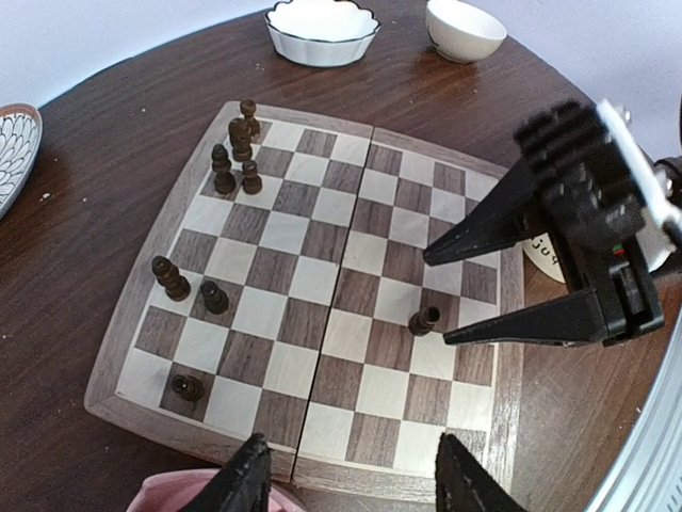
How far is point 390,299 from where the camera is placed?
0.782 feet

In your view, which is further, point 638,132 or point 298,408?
point 638,132

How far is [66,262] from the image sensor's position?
23.7cm

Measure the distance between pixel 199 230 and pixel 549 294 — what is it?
11.61 inches

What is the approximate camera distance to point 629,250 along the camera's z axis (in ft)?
0.391

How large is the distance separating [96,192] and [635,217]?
371 mm

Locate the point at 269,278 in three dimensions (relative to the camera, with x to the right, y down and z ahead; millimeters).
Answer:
(-54, 8, 232)

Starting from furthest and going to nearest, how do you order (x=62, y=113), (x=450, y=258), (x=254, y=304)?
(x=62, y=113), (x=254, y=304), (x=450, y=258)

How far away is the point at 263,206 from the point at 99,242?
0.149 m

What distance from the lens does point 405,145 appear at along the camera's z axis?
304mm

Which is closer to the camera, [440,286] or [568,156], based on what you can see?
[568,156]

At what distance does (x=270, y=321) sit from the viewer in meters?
0.220

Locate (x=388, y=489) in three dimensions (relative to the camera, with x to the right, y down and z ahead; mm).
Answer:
(22, 132, 185)

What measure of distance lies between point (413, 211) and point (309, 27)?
32.5 cm

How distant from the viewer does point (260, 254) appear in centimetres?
23.9

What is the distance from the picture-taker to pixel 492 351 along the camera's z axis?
0.762ft

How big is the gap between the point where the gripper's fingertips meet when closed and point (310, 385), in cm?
11.7

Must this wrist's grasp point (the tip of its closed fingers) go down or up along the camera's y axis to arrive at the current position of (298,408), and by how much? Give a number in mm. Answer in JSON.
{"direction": "down", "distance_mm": 30}

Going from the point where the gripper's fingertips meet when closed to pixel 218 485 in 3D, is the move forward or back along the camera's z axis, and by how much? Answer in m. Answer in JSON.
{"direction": "back", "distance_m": 0.029}

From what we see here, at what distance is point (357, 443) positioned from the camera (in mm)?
195

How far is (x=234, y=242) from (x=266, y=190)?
0.163 ft

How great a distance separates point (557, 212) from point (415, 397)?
0.541ft

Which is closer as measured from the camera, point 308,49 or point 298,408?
point 298,408

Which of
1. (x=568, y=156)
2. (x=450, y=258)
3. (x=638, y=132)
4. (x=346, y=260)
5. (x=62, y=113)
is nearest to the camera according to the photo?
(x=568, y=156)

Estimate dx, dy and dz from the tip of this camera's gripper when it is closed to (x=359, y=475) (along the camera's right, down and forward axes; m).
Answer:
(0.004, 0.069, 0.093)

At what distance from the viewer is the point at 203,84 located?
1.138 feet

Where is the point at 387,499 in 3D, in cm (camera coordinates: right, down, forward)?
(2.4, 15.3, 20.1)
